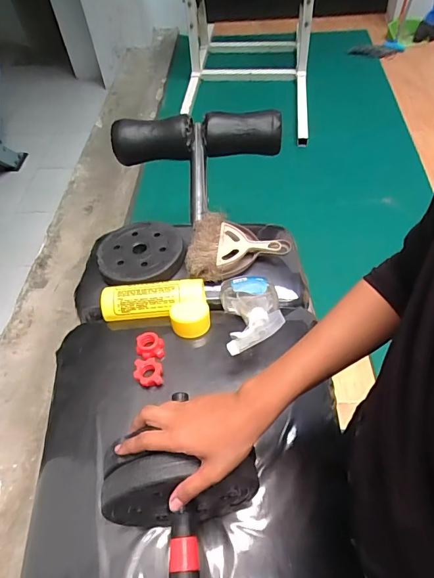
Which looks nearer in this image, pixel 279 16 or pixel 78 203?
pixel 78 203

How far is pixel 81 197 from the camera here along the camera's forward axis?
1.821m

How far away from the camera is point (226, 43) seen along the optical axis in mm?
2449

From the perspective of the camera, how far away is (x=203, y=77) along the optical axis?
2.146 meters

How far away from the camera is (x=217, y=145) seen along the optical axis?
1.173 meters

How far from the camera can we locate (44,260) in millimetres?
1632

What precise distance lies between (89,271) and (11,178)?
72.26 inches

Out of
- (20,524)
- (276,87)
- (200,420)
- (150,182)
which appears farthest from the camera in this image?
(276,87)

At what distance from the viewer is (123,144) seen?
1198mm

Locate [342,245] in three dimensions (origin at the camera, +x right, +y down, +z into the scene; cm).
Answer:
(54.1, -18.9, 179.9)

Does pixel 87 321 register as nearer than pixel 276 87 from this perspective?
Yes

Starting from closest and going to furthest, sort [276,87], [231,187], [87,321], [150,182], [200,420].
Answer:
[200,420], [87,321], [150,182], [231,187], [276,87]

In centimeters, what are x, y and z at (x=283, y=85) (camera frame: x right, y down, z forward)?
(34.3, -106.0, 216.3)

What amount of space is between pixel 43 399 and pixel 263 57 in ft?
6.701

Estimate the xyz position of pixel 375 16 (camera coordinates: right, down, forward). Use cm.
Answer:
(85.1, -146.4, 223.2)

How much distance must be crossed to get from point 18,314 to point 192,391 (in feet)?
3.565

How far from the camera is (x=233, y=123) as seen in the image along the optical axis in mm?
1144

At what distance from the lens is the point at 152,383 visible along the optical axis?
0.617m

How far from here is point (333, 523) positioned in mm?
524

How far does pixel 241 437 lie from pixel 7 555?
97.1 cm

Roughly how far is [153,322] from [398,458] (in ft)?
1.674

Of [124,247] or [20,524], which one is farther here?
[20,524]

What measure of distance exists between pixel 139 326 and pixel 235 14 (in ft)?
7.183
